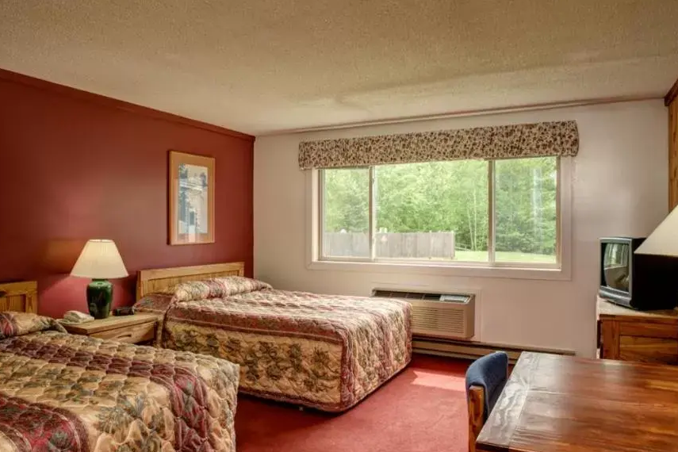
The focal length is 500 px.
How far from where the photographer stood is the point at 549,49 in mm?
3107

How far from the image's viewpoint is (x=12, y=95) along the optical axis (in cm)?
354

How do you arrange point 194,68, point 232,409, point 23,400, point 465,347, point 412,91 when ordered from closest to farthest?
point 23,400, point 232,409, point 194,68, point 412,91, point 465,347

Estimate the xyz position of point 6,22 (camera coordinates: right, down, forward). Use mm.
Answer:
(-1753, -1072, 2644)

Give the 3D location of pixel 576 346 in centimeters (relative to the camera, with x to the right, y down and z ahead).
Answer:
(212, 108, 450)

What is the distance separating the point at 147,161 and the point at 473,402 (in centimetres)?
396

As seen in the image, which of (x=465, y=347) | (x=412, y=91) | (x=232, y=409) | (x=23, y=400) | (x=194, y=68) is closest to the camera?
(x=23, y=400)

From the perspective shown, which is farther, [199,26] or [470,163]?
[470,163]

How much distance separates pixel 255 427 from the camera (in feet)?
10.8

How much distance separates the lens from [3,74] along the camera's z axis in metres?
3.45

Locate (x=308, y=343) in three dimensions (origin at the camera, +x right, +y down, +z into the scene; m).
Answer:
(-0.22, 0.85, 3.62)

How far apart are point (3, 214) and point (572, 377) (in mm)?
3629

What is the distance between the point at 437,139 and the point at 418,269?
1.33 m

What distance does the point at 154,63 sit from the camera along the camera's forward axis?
3332 mm

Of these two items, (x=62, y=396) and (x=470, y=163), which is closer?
(x=62, y=396)

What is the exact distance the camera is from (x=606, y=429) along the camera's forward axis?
52.5 inches

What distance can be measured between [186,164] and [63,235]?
1481 millimetres

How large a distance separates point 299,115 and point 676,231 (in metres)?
3.87

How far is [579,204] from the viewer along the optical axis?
451 cm

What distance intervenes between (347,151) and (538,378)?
400cm

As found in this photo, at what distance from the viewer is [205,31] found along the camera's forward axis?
2.77 meters

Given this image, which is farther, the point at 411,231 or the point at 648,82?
the point at 411,231

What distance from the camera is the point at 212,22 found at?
2652 millimetres
